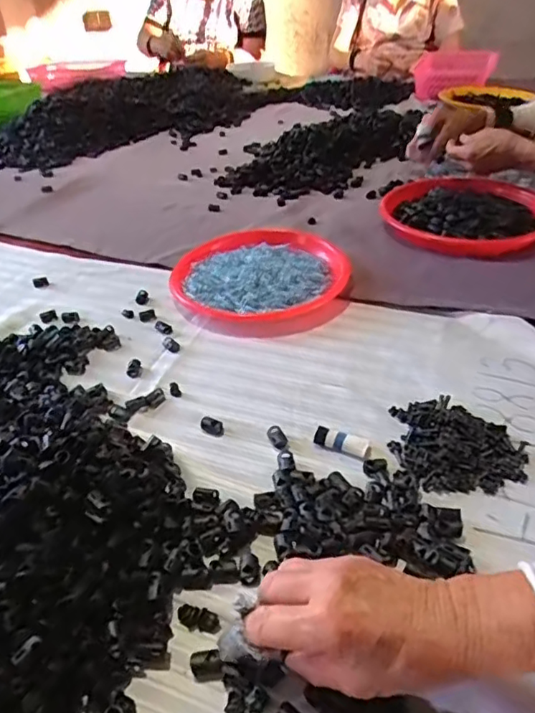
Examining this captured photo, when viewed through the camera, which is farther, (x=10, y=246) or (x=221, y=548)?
(x=10, y=246)

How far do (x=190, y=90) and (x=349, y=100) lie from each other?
1.317 feet

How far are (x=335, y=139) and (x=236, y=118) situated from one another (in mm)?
359

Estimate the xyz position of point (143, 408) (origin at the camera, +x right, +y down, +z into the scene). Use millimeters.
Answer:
(-121, 51, 534)

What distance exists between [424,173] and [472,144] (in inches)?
6.02

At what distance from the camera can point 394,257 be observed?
735 millimetres

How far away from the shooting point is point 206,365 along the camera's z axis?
59.3 centimetres

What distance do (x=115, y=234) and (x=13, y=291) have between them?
8.44 inches

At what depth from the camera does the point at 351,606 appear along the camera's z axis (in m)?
0.29

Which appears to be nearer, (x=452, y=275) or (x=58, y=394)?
(x=58, y=394)

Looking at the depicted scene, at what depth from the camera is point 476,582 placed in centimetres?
30.8

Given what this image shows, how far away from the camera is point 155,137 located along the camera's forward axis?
3.890ft

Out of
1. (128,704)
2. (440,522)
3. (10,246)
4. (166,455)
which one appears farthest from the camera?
(10,246)

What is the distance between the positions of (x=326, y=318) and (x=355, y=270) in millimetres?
110

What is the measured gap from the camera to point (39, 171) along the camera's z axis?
1053 millimetres

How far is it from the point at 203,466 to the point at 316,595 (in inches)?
7.55

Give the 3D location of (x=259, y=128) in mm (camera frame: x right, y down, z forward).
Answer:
(-18, -497, 1190)

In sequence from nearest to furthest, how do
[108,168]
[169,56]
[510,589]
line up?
[510,589] < [108,168] < [169,56]

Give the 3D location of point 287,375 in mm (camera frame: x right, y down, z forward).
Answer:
(21, 20, 569)

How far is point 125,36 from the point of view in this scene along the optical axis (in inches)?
89.27

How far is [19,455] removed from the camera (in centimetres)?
41.0

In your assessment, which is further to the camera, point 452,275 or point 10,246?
point 10,246

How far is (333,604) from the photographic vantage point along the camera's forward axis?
29.2cm
